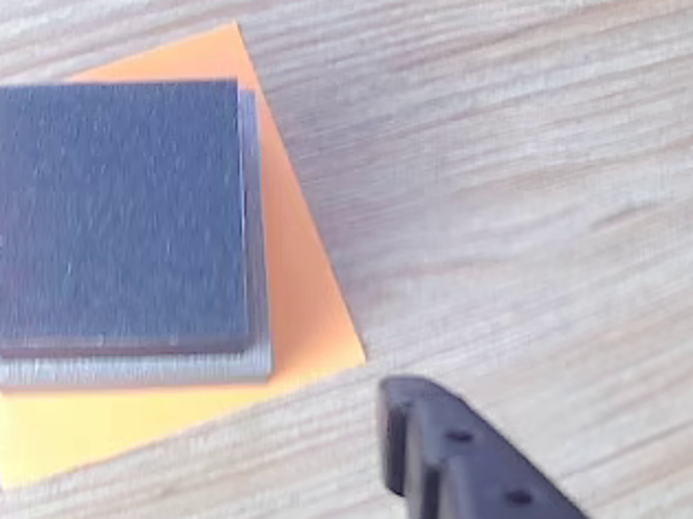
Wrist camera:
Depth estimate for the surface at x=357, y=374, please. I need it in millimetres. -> 325 mm
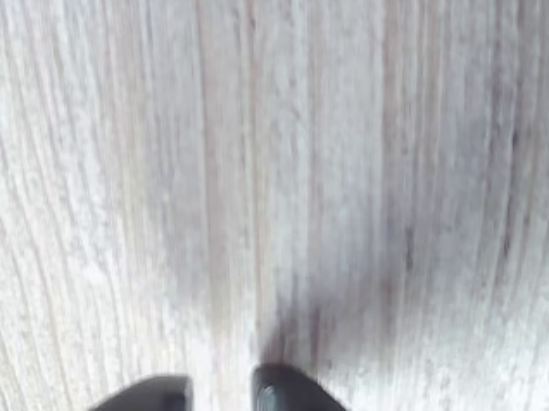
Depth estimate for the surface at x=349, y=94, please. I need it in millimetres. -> 103 mm
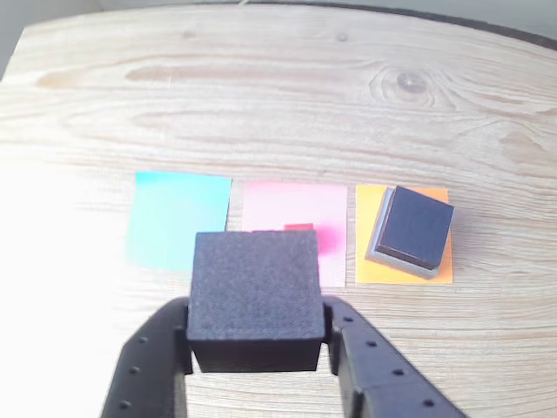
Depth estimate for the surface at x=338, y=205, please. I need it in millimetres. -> 353 mm
